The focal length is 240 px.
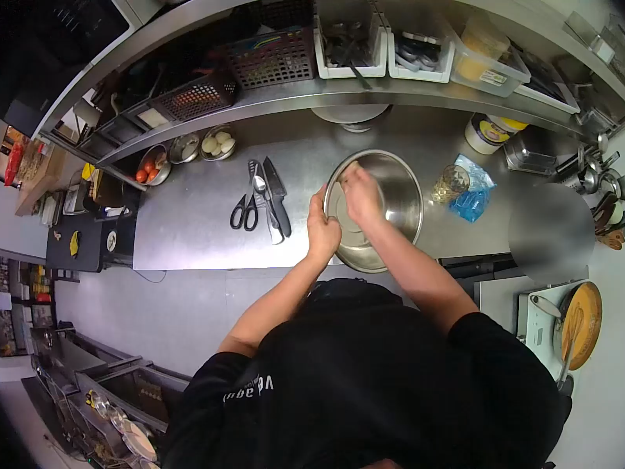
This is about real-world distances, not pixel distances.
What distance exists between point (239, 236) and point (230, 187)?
164 mm

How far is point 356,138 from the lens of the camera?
0.711m

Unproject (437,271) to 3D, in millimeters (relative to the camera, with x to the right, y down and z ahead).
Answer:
(206, 60, 357)

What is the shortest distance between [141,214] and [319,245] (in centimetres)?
80.4

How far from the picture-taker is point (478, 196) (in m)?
0.574

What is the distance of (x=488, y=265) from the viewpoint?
555mm

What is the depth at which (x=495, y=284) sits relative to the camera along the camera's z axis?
1.758 ft

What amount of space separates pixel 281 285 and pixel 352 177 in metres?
0.252

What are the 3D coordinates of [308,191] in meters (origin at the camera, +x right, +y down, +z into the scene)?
(-0.014, -0.125, 0.692)

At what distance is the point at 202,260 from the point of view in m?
0.711

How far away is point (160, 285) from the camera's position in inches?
62.25

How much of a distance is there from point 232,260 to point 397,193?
553 mm

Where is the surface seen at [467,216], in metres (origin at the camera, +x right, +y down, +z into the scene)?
(0.463, -0.060, 0.610)

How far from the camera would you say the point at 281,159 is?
73.0 centimetres

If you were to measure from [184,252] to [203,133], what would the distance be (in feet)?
1.374

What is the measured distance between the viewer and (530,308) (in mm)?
436

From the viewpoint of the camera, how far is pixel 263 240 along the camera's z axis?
0.687m
